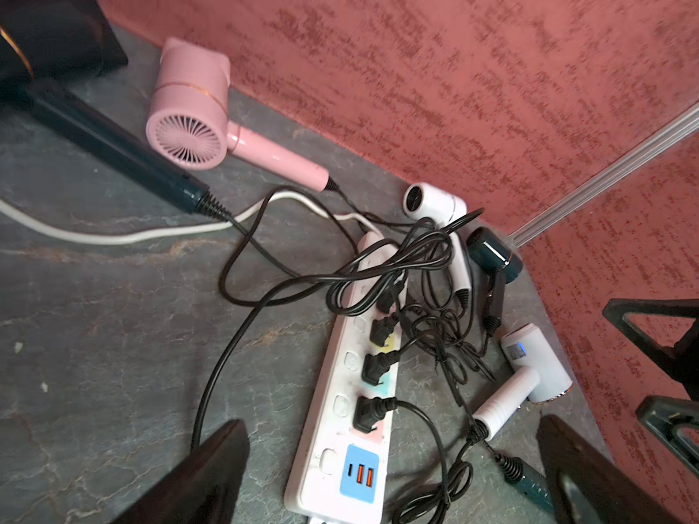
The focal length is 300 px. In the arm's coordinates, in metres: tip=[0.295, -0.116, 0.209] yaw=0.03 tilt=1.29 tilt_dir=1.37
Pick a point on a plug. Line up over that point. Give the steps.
Plug: at (370, 411)
Spot straight below the gripper: (218, 499)
Gap right in the image: about 0.090 m
Gap up in the image: about 0.061 m
Image right, in the arm's axes = (cos(yaw), sin(yaw)) = (cos(0.03), sin(0.03)) = (1.000, 0.030)
Image up, in the arm's axes = (-sin(yaw), cos(yaw)) = (-0.030, 1.000)
Move = gap right * image right + gap up * image up = 0.090 * (1.000, 0.030) + 0.061 * (-0.030, 1.000) = (0.088, 0.064) m
Target = tip + move = (0.295, -0.116) + (0.088, 0.064) = (0.383, -0.052) m
Length of the move = sqrt(0.088^2 + 0.064^2) = 0.109 m
Lined up to begin with (within 0.02 m)? 0.109 >= 0.02, so no
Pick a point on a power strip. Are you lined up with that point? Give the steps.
Power strip: at (335, 487)
Spot straight below the gripper: (218, 499)
Gap right in the image: about 0.075 m
Gap up in the image: about 0.011 m
Image right, in the arm's axes = (cos(yaw), sin(yaw)) = (cos(0.03), sin(0.03)) = (1.000, 0.030)
Image up, in the arm's axes = (-sin(yaw), cos(yaw)) = (-0.030, 1.000)
Move = gap right * image right + gap up * image up = 0.075 * (1.000, 0.030) + 0.011 * (-0.030, 1.000) = (0.075, 0.013) m
Target = tip + move = (0.295, -0.116) + (0.075, 0.013) = (0.370, -0.103) m
Length of the move = sqrt(0.075^2 + 0.013^2) = 0.076 m
Lined up (within 0.02 m)? 0.076 >= 0.02, so no
